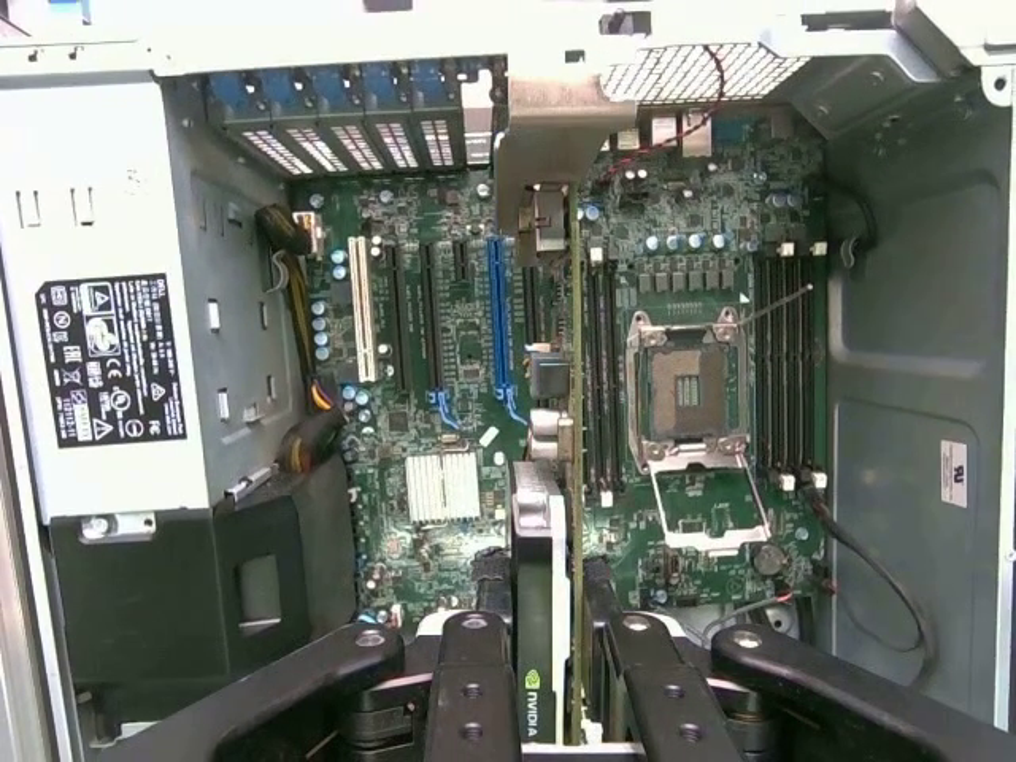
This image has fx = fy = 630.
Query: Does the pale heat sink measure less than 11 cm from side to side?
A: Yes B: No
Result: A: Yes
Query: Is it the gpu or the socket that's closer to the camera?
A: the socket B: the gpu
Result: B: the gpu
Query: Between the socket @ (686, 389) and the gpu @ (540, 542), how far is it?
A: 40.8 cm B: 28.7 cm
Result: B: 28.7 cm
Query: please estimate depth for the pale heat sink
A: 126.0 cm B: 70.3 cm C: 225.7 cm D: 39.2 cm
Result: D: 39.2 cm
